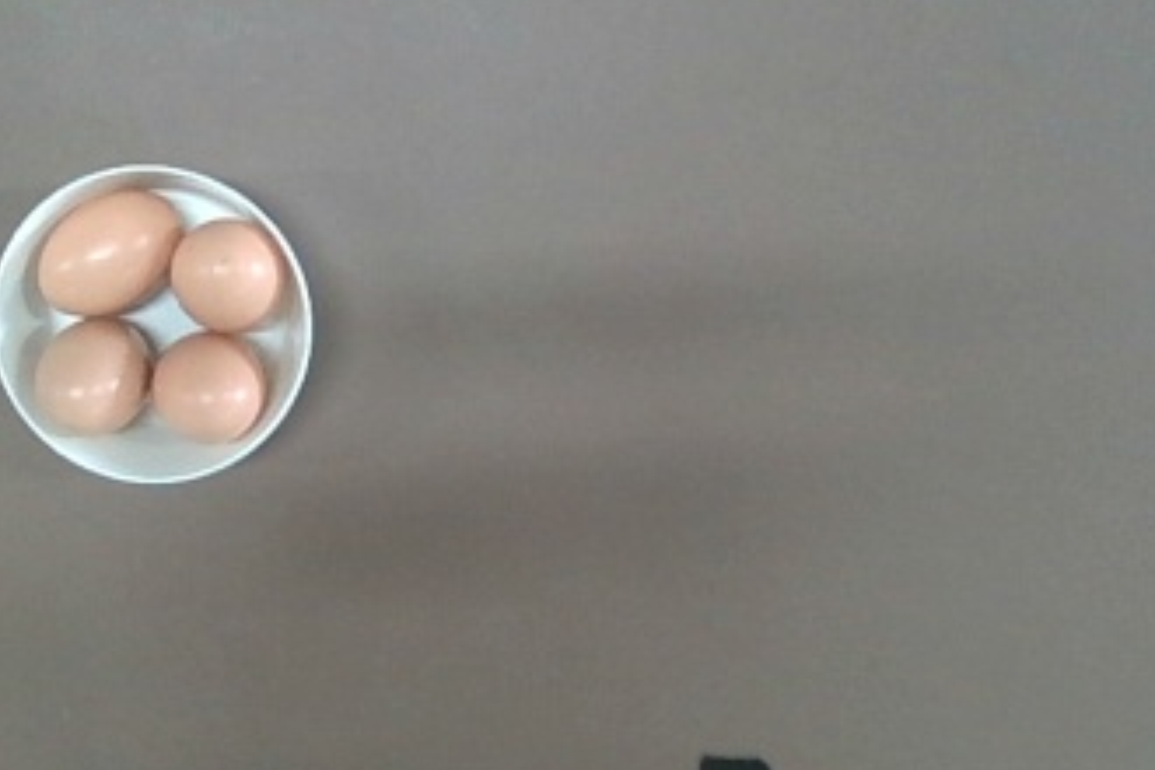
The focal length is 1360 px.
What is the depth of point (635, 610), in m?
0.568
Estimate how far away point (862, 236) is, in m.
0.543
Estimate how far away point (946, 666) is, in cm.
57.1
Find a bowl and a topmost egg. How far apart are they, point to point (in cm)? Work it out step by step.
Bowl: at (148, 453), depth: about 51.8 cm
Topmost egg: at (106, 253), depth: about 50.6 cm
Difference in the image plane: about 7.7 cm
Depth difference = 51.8 - 50.6 = 1.2 cm
Straight-line distance = sqrt(difference in the image plane^2 + depth difference^2) = sqrt(7.7^2 + 1.2^2) = 7.8 cm
